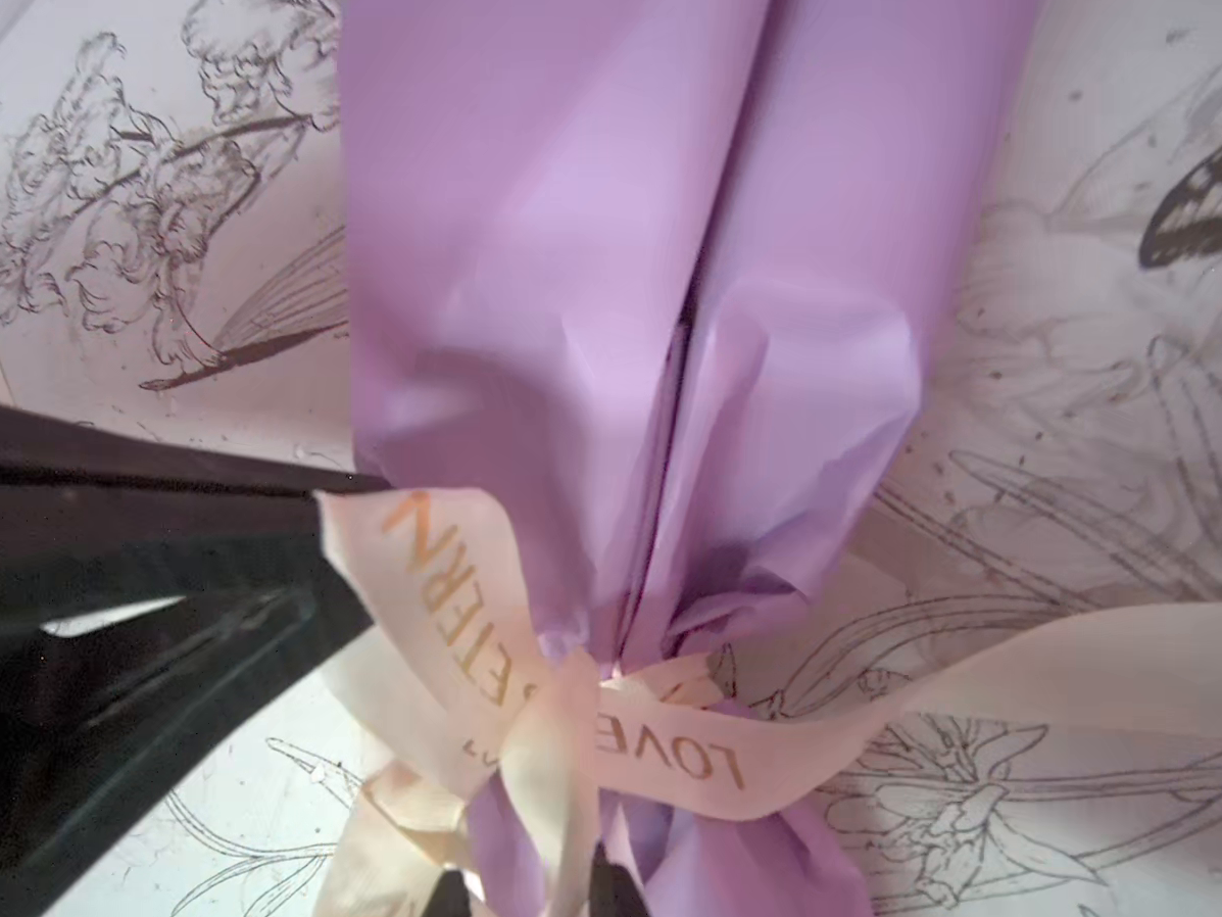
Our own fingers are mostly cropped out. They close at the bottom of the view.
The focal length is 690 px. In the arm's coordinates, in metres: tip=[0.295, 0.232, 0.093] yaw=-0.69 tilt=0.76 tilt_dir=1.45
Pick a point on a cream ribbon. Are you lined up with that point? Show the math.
Cream ribbon: at (419, 687)
Where the gripper would land if it went straight down: (553, 883)
Gap right in the picture ≈ -0.014 m
Gap up in the picture ≈ 0.028 m
Picture right, in the arm's axes = (cos(yaw), sin(yaw)) = (cos(-0.69), sin(-0.69)) = (0.771, -0.637)
Picture up, in the arm's axes = (-sin(yaw), cos(yaw)) = (0.637, 0.771)
Move = gap right × picture right + gap up × picture up = -0.014 × (0.771, -0.637) + 0.028 × (0.637, 0.771) = (0.007, 0.031) m
Target = tip + move = (0.295, 0.232) + (0.007, 0.031) = (0.302, 0.263) m
Length of the move = √(0.007² + 0.031²) = 0.032 m
Lined up (within 0.02 m)? 0.032 ≥ 0.02, so no
